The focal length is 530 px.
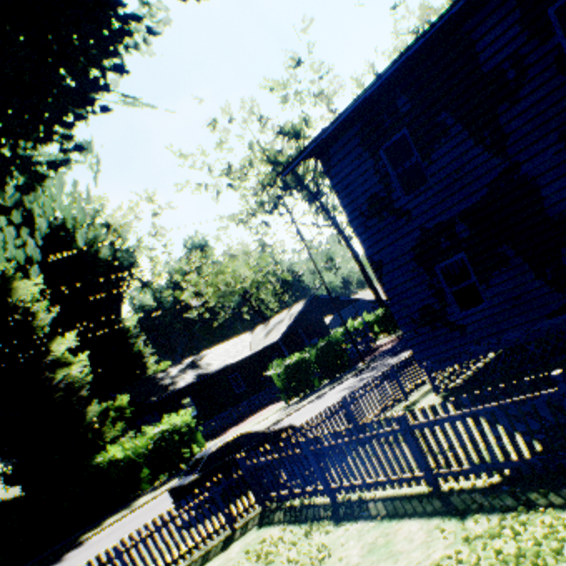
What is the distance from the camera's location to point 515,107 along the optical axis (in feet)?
40.2

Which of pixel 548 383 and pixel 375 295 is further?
pixel 375 295

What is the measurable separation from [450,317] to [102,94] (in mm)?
10143

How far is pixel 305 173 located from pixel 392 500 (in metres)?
52.8

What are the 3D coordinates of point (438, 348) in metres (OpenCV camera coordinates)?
(4.64, 1.98, 15.31)

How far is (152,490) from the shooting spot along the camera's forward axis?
85.5ft

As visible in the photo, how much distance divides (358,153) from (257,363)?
3443cm

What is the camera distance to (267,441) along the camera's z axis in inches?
666

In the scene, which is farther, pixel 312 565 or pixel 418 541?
pixel 312 565

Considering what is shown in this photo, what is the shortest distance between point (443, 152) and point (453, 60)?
6.44 feet

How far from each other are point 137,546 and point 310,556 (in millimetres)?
4738

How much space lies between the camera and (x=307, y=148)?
50.5ft

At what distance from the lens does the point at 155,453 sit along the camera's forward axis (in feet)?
92.6

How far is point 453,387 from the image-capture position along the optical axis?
603 inches

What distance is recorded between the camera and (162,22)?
13634mm

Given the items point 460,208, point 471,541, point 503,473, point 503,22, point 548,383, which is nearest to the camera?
point 471,541

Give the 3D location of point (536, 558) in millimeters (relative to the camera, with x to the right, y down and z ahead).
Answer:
(2800, 3020, 5197)

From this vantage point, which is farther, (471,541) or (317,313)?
(317,313)

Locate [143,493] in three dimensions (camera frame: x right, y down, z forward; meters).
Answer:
(-7.02, 10.77, 26.37)

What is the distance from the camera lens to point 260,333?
50.6 metres

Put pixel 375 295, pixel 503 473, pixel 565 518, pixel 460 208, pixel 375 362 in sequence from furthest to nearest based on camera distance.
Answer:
pixel 375 295 → pixel 375 362 → pixel 460 208 → pixel 503 473 → pixel 565 518

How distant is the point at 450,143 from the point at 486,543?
1016 centimetres

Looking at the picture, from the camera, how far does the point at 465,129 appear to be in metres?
13.2
